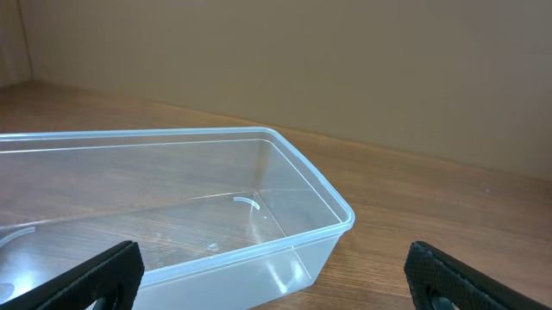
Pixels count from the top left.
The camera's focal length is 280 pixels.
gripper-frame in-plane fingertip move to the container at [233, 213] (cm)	left: 5.5 / down: 15.3
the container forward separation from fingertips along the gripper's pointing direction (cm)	22.0
